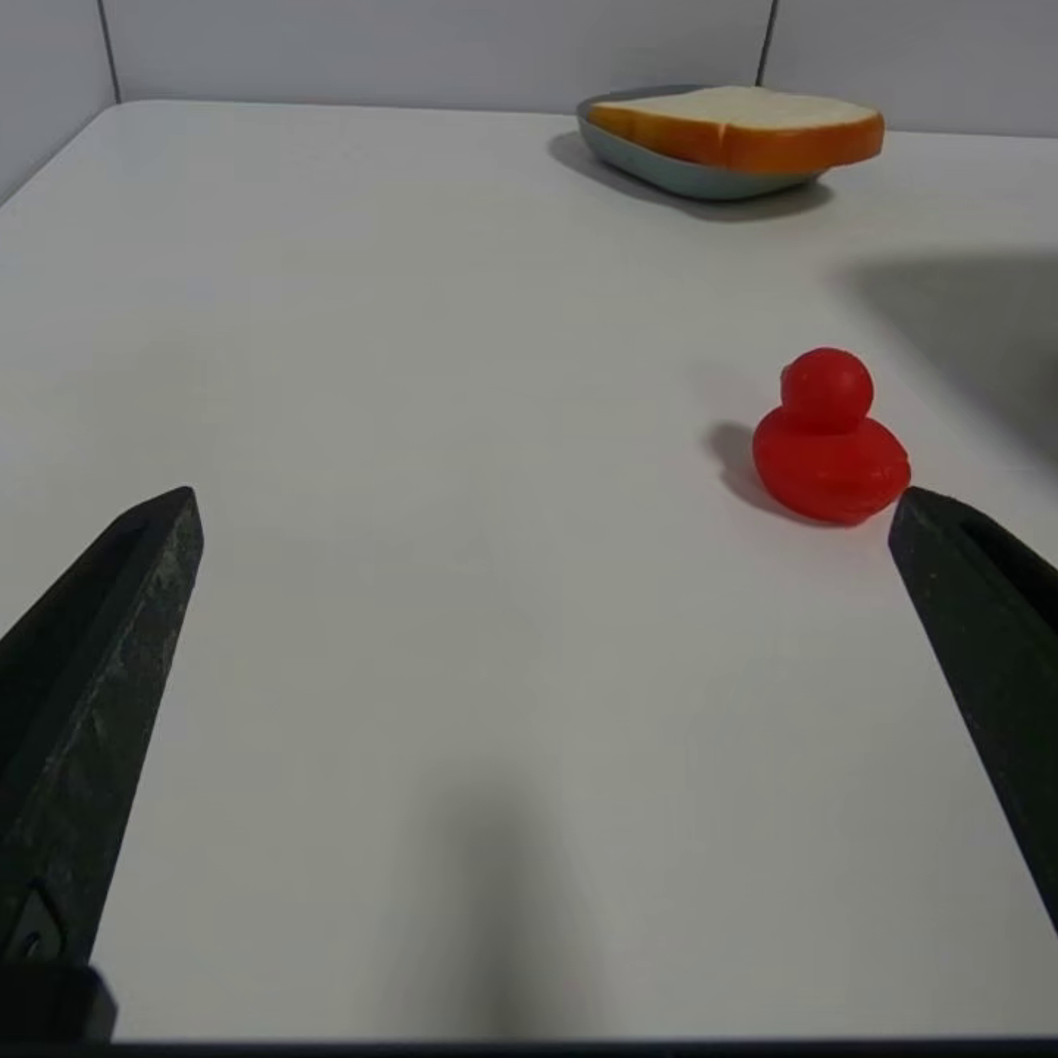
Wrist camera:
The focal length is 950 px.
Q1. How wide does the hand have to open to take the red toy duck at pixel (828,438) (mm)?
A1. 40 mm.

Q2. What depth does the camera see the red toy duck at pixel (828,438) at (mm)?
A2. 293 mm.

